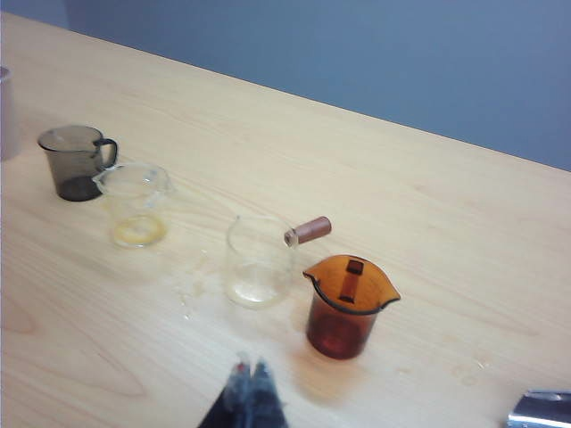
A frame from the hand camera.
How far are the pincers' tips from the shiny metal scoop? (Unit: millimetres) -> Around 270 millimetres to the shiny metal scoop.
